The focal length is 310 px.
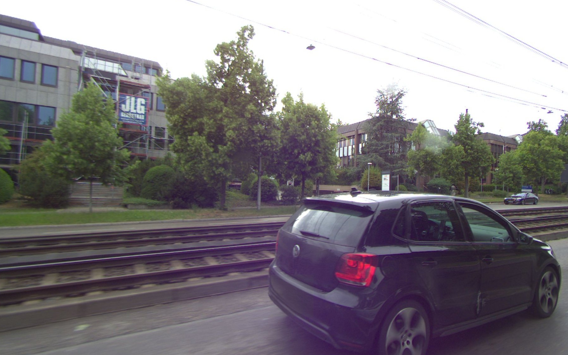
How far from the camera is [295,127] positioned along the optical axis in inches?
867

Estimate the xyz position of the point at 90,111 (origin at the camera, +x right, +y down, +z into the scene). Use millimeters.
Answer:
(-10428, -3415, 16973)

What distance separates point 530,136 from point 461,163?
19339 millimetres

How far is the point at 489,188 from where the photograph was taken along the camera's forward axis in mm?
57196

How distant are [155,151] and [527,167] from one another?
52.1 m

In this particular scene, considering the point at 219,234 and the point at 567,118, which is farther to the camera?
the point at 567,118

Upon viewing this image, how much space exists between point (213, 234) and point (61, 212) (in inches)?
500

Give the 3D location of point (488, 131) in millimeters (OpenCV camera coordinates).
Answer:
(40298, -8627, 60303)

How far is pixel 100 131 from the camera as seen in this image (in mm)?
17209

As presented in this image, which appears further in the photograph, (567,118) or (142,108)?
(567,118)

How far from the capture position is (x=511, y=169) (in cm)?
4054

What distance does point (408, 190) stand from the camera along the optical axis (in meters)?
45.4

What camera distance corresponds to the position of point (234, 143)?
61.2ft

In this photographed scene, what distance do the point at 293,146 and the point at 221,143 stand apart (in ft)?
20.0

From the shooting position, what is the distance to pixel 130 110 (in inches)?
1089

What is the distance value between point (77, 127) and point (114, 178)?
3.44 metres

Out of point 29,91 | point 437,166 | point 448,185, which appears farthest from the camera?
point 448,185

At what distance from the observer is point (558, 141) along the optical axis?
4874 cm

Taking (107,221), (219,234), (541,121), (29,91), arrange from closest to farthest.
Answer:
(219,234) → (107,221) → (29,91) → (541,121)

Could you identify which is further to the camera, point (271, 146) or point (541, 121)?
point (541, 121)

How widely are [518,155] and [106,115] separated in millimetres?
53533

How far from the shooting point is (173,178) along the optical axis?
22709 millimetres

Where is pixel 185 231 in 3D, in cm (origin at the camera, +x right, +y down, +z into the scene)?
(-311, 163, 981)
